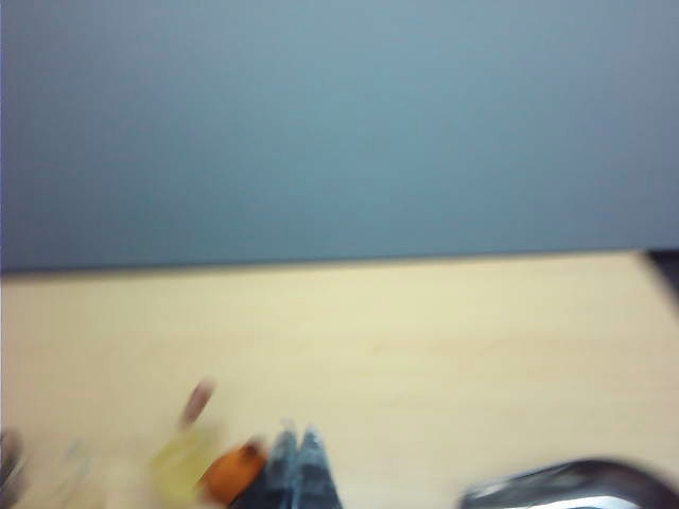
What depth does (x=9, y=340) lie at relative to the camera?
0.728 m

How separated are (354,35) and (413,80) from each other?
3.46 inches

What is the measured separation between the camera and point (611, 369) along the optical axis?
1.654ft

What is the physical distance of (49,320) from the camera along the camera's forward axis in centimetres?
76.3

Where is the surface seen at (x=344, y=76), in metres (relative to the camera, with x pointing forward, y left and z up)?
(0.606, 0.002, 0.221)

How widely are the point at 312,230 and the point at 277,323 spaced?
0.155m

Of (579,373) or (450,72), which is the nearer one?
(579,373)

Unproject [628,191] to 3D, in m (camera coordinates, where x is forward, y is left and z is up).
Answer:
(0.645, -0.376, 0.082)

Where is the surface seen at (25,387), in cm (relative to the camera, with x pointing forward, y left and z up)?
(62.4, 41.2, -17.4)

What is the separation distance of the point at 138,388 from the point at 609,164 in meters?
0.658

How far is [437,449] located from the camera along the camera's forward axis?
1.481 feet

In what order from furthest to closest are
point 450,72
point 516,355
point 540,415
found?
point 450,72 → point 516,355 → point 540,415

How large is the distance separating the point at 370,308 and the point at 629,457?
0.339 meters

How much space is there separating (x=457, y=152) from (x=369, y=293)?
23.0 centimetres

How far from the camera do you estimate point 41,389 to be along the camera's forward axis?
61.7 centimetres

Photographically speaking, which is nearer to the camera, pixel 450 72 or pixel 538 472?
pixel 538 472

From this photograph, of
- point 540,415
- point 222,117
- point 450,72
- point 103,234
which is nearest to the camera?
point 540,415

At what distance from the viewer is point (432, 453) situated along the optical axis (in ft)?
1.473

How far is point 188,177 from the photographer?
709mm

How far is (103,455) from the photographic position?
50.6 cm

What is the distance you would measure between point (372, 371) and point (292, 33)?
415 mm

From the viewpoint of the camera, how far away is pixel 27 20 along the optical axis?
617mm

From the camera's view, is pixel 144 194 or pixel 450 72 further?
pixel 144 194
